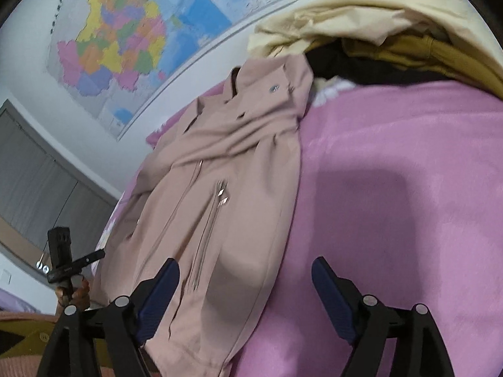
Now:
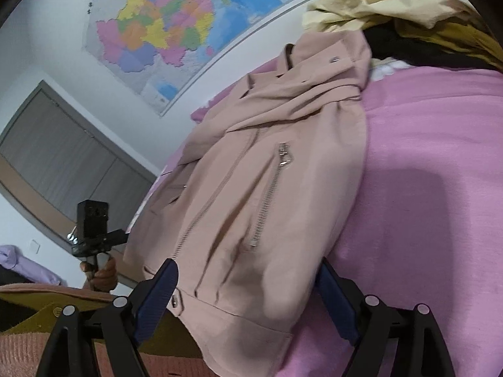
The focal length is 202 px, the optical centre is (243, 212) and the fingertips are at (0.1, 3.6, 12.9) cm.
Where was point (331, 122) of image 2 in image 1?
[265, 159]
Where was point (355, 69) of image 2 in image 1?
[293, 100]
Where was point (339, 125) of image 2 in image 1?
[273, 162]
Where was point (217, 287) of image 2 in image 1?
[168, 324]
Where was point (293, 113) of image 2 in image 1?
[231, 149]
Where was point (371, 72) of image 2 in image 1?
[313, 97]
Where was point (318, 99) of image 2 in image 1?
[256, 134]
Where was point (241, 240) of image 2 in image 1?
[185, 281]
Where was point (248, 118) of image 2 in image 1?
[191, 153]
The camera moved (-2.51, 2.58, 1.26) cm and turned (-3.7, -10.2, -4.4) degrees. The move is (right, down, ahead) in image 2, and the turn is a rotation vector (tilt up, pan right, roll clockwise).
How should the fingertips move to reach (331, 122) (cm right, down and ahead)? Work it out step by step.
Same point in image 1: (265, 159)
Lens distortion: too large to triangulate
Depth by eye ≈ 15.3 cm
Right of the camera ≈ 7.7 cm
Down from the camera ≈ -8.0 cm
Offset = (right, down, depth) - fingertips = (7.7, -8.0, 15.3) - (0.1, 3.6, 12.9) = (7.6, -11.6, 2.4) cm
Between the fingers? no
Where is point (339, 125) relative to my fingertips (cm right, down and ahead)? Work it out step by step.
Same point in image 1: (273, 162)
Lens distortion: too large to triangulate
Depth by eye ≈ 15.1 cm
Right of the camera ≈ 8.4 cm
Down from the camera ≈ -7.7 cm
Offset = (right, down, depth) - fingertips = (8.4, -7.7, 15.1) - (0.1, 3.6, 12.9) = (8.3, -11.3, 2.2) cm
Between the fingers? no
